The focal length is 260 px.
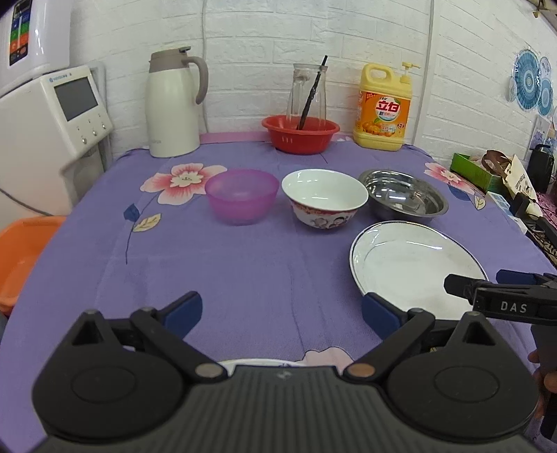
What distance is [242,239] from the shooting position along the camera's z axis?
0.316 metres

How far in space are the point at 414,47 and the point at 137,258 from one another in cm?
87.5

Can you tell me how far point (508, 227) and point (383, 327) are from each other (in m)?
0.482

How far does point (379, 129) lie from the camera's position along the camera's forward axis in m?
0.616

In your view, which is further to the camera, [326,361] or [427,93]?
[427,93]

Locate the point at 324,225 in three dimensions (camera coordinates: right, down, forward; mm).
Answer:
(46, -7, 316)

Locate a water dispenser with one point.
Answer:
(45, 128)

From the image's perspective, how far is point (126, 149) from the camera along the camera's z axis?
0.623m

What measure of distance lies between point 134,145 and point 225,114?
28.0 centimetres

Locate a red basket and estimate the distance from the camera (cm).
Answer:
(299, 132), 50.9 cm

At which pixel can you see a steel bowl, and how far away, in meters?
(403, 196), 0.389 meters

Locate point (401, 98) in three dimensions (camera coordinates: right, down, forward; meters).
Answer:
(0.298, -0.347, 0.567)

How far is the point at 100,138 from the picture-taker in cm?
49.5

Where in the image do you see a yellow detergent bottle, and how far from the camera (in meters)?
(383, 108), 0.581 meters

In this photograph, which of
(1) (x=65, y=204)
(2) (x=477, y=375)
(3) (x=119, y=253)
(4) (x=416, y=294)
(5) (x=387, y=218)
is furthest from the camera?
(1) (x=65, y=204)

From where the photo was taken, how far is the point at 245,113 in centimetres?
64.7

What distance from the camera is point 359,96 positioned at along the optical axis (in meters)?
0.604

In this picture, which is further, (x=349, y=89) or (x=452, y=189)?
(x=349, y=89)

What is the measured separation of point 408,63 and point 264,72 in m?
0.388

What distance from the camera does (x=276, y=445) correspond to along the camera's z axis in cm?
3.7

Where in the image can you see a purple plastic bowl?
(241, 194)

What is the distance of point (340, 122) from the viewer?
27.80 inches

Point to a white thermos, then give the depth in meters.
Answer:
[172,104], 0.476 meters
